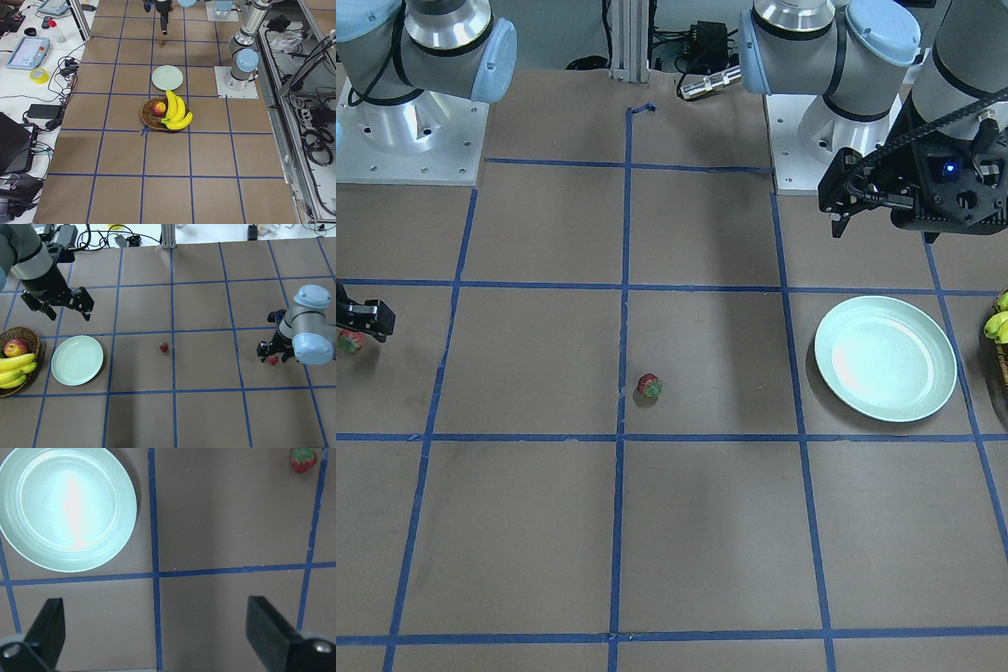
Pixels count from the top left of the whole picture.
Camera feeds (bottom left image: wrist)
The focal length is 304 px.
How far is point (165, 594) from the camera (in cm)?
49.4
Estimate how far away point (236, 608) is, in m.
0.503
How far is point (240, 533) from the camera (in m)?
0.456
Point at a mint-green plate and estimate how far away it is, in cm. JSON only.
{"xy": [65, 501], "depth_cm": 43.4}
